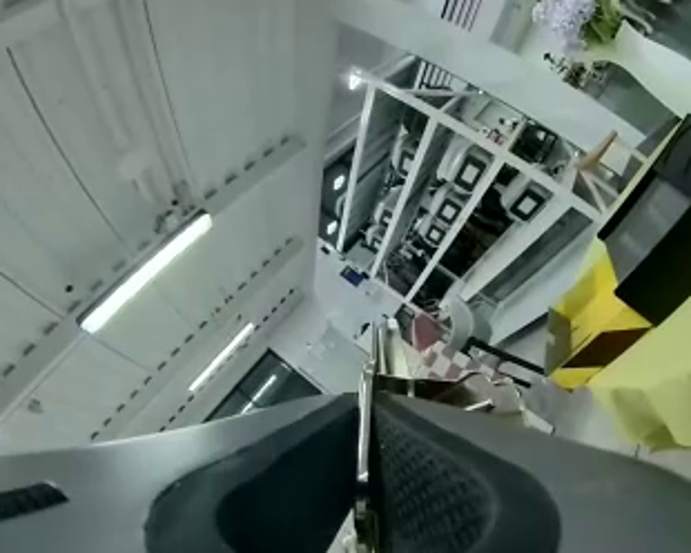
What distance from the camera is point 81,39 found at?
3.722 ft

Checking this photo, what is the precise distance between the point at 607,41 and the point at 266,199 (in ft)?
12.328

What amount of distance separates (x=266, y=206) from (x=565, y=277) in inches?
127.51

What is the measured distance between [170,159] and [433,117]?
75.31 inches

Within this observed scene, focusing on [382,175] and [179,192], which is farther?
[382,175]

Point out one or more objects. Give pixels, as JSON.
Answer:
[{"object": "strip", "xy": [364, 447]}]

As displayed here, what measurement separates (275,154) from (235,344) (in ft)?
9.544

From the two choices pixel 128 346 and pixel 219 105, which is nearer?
pixel 219 105

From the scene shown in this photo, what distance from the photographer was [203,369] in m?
5.004

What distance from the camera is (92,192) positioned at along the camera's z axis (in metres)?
1.904

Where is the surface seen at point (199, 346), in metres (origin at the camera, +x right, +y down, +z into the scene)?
(-2.018, 1.000, 4.512)

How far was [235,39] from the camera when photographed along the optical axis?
2.004 m

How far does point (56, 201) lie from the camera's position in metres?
1.712

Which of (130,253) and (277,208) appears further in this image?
(277,208)

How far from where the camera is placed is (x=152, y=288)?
10.293 feet

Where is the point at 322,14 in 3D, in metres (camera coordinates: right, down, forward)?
(-0.210, -2.018, 2.138)

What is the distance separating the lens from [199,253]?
11.263ft

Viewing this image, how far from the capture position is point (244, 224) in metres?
3.788
